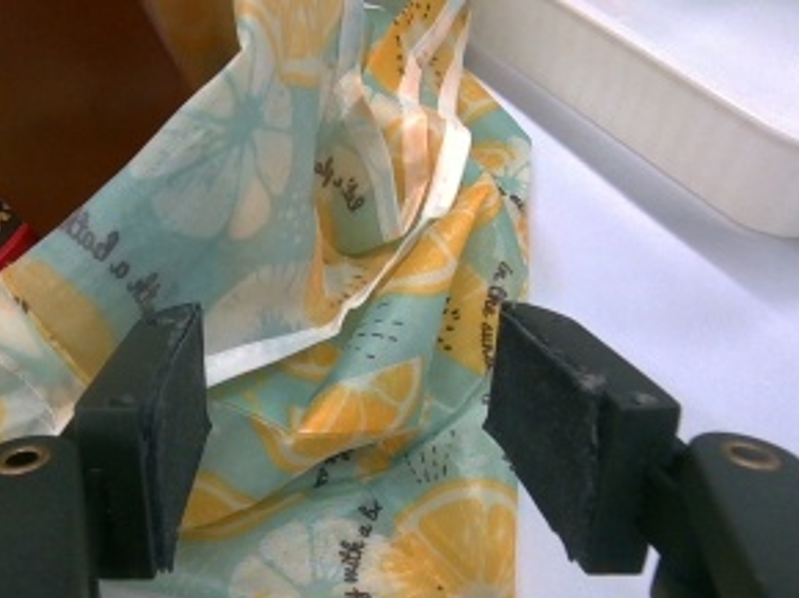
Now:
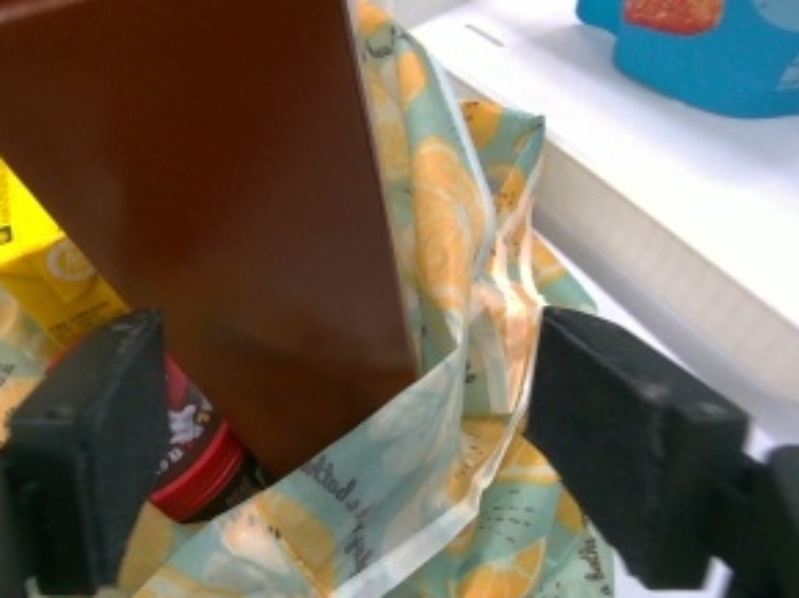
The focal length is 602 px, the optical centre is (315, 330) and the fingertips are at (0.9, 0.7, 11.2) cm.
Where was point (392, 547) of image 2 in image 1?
[209, 352]
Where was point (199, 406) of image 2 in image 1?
out of view
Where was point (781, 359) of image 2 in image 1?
[737, 174]
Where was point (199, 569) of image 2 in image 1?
out of view
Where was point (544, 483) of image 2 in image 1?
[421, 294]
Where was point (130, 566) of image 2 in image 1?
out of view
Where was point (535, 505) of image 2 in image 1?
[407, 319]
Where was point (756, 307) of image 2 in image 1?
[708, 107]
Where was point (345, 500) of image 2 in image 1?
[107, 261]
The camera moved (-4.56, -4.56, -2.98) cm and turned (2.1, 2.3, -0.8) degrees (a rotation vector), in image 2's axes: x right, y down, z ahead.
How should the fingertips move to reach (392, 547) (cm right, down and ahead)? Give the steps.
In image 1: (209, 352)
Lens distortion: small
With the camera's turn undone = (209, 352) rotated by (-2.1, -2.3, 0.8) degrees = (183, 373)
Parallax in x = 183 - 392 = -209 px
Pixels from centre = 183 - 315 = -132 px
Depth = (focal length · move right - pixels from centre · move ahead) / parallax = (602 · (-4.56) - (-132) · (-2.98)) / (-209) = (-2745.12 - 393.36) / (-209) = -3138.48 / (-209) = 15.0 cm
Right of the camera = (x - centre x) · depth / focal length = (392 - 315) · 15.0 / 602 = 1.9 cm
Down from the camera = (y - centre y) · depth / focal length = (547 - 330) · 15.0 / 602 = 5.4 cm
Offset = (right, down, depth) - fingertips = (1.9, 5.4, 15.0) - (0.9, 0.7, 11.2) = (1.0, 4.7, 3.8) cm
Between the fingers? no
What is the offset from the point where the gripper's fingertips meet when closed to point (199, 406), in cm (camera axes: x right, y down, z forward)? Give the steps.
In image 1: out of view, so can't triangulate
Estimated depth ≈ 16.4 cm
Right of the camera = (x - centre x) · depth / focal length = (199 - 315) · 16.4 / 602 = -3.2 cm
Down from the camera = (y - centre y) · depth / focal length = (406 - 330) · 16.4 / 602 = 2.1 cm
Offset = (right, down, depth) - fingertips = (-3.2, 2.1, 16.4) - (0.9, 0.7, 11.2) = (-4.1, 1.4, 5.2) cm
Between the fingers? no
